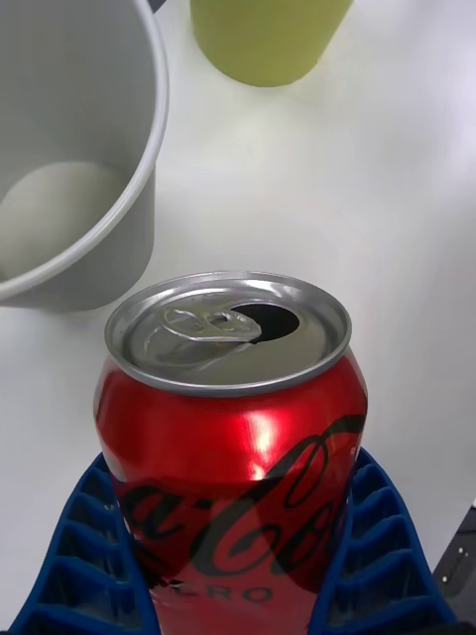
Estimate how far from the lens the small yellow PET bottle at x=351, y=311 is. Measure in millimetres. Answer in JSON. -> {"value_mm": null}
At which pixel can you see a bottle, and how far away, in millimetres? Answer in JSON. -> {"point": null, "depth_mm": null}
From this vantage point, how far off is the gray bin at x=69, y=159? Measure in millimetres. Answer in JSON. -> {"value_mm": 392}
